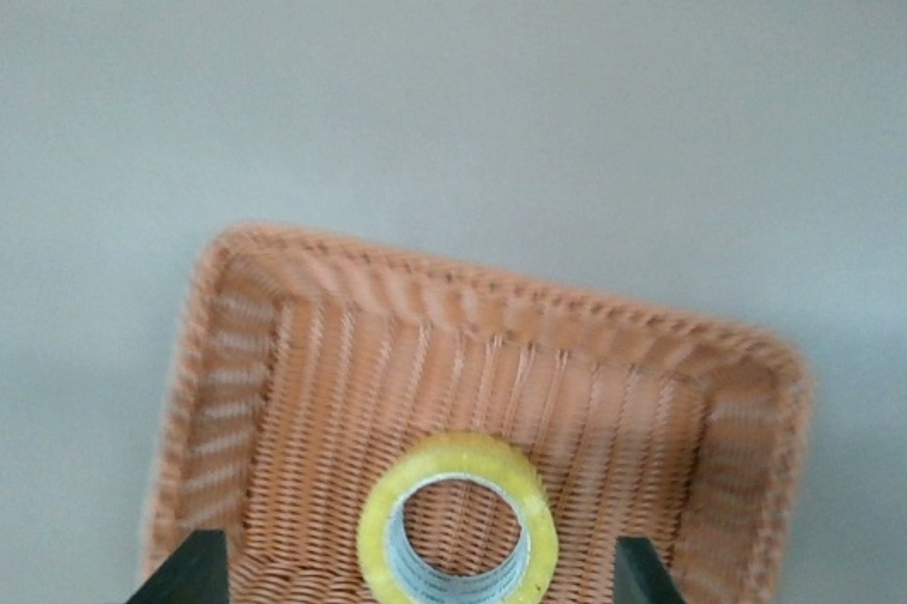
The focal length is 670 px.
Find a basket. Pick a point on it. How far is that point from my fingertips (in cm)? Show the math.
Where the fingertips would meet: at (422, 572), depth ≈ 16.4 cm
Basket: at (492, 293), depth ≈ 36.6 cm
Forward = object depth - fingertip depth = 36.6 - 16.4 = 20.2 cm
Right of the fingertips ≈ 2.6 cm
Down from the fingertips ≈ -7.8 cm
Straight-line distance = √(forward² + right² + down²) = √(20.2² + 2.6² + (-7.8)²) = 21.8 cm
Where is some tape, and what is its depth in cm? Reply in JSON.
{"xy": [461, 538], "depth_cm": 43.0}
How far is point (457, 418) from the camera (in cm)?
42.5
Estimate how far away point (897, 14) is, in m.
0.402
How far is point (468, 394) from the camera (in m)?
0.423
